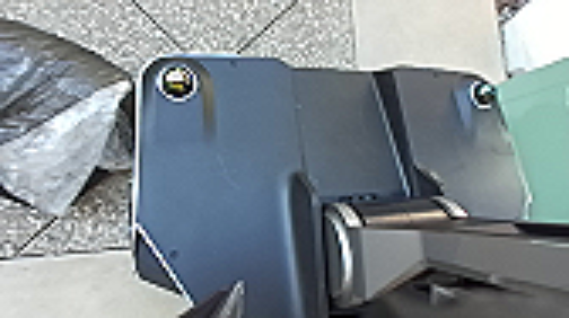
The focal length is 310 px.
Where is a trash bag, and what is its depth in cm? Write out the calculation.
Location: (52, 160)
Endpoints: (66, 42), (66, 208)
Apparent size = 208 - 42 = 166 px
Real size ~ 28.6 cm
Distance from the camera = focal length * real size / apparent size = 310 * 28.6 / 166 = 53.4 cm
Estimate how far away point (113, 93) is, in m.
0.518
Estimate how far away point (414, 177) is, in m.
0.522
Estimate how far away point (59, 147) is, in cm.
48.5
